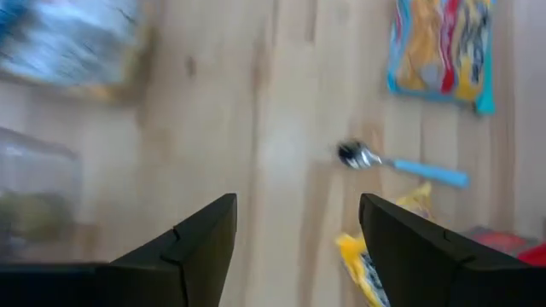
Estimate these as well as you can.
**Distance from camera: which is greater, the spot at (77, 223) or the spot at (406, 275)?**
The spot at (77, 223).

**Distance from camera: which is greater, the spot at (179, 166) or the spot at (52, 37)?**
The spot at (179, 166).

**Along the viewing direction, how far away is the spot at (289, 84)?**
~294 mm.

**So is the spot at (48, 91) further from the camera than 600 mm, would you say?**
No.

